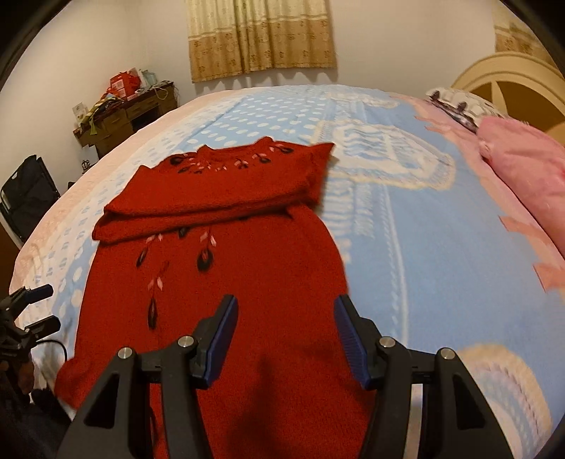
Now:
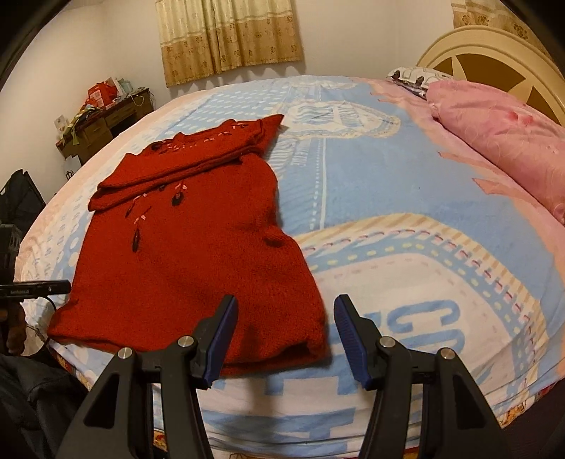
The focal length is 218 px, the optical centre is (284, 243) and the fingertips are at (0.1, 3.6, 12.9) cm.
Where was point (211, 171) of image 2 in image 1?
[248, 222]
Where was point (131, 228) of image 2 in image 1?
[144, 289]
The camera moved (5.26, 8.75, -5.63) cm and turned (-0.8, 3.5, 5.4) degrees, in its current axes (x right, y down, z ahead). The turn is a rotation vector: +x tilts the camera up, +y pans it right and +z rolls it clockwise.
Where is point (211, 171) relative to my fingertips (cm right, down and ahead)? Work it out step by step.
Same point in image 1: (248, 222)
Lens distortion: too large to triangulate
Depth: about 31.3 cm
Right of the camera: about -11.4 cm
Down from the camera: about -11.2 cm
From the fingertips = (right, down, depth) - fingertips = (-11.4, -11.2, 31.3) - (0.1, 3.6, 12.9) = (-11.5, -14.8, 18.4) cm
Between the fingers? no
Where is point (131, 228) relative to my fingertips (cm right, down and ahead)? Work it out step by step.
Same point in image 1: (144, 289)
Lens distortion: too large to triangulate
Depth: about 25.2 cm
Right of the camera: about -21.8 cm
Down from the camera: about -2.2 cm
From the fingertips = (right, down, depth) - fingertips = (-21.8, -2.2, 25.2) - (0.1, 3.6, 12.9) = (-21.9, -5.8, 12.3) cm
Between the fingers? no
